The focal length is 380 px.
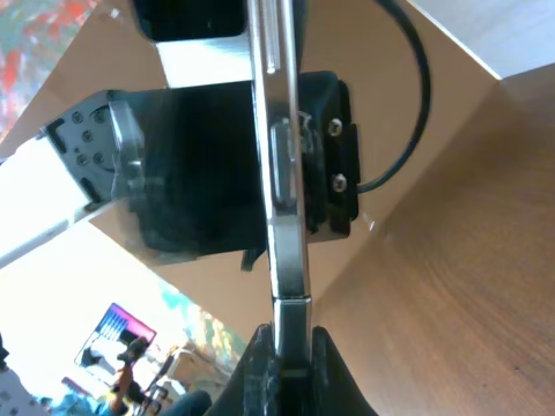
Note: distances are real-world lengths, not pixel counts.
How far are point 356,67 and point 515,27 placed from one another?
29.0 cm

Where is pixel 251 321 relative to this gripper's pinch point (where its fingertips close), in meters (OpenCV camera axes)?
(-0.064, 0.229, 0.781)

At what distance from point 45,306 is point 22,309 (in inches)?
3.89

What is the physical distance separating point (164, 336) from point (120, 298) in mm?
334

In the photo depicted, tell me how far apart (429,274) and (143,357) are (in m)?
1.985

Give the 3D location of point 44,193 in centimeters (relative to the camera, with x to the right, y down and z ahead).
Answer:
(-14.0, -0.9, 23.4)

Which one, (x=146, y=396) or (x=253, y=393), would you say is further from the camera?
(x=146, y=396)

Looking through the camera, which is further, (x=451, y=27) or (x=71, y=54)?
(x=71, y=54)

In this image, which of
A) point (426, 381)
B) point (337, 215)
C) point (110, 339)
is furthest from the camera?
point (110, 339)

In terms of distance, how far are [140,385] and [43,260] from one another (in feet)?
2.682

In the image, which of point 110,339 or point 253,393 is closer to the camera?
point 253,393

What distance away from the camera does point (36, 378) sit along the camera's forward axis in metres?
1.945

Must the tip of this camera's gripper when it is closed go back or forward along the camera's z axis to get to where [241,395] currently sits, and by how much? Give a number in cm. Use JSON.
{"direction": "back", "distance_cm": 3.4}

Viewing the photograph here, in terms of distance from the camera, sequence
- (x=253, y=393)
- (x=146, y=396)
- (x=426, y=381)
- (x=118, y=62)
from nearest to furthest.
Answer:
(x=253, y=393), (x=426, y=381), (x=118, y=62), (x=146, y=396)

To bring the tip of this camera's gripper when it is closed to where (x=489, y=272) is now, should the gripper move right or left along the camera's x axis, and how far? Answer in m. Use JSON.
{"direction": "right", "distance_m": 0.234}

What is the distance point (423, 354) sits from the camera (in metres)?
0.416

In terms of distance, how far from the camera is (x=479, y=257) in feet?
1.442

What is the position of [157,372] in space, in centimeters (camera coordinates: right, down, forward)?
(-64.9, 90.0, 209.1)

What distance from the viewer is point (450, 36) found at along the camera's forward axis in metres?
0.731

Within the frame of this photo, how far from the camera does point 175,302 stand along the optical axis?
2.276 m

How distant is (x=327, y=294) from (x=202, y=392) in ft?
3.803

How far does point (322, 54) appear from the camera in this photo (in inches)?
30.35

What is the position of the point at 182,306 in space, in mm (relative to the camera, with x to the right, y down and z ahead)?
(-566, 592, 2291)

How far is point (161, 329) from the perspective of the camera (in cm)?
221.4

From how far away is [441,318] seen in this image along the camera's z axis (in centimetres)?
43.0

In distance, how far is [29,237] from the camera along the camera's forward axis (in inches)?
9.55

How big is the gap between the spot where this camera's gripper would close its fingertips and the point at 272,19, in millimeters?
74
